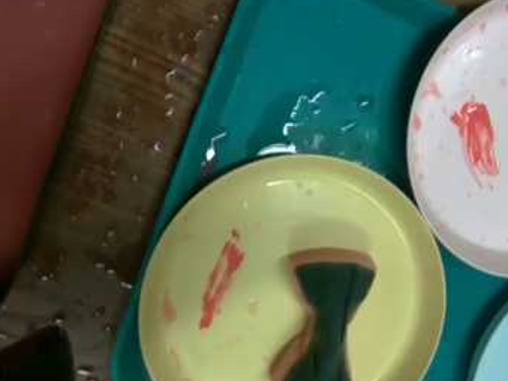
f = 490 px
to get centred horizontally in the frame, the sponge needs to go left.
With the yellow-green plate seen at (297, 203) and the tray seen at (336, 32) compared, the object at the greater distance from the fingertips is the tray.
For the tray seen at (336, 32) versus the sponge in the camera frame, the vertical direction is up.
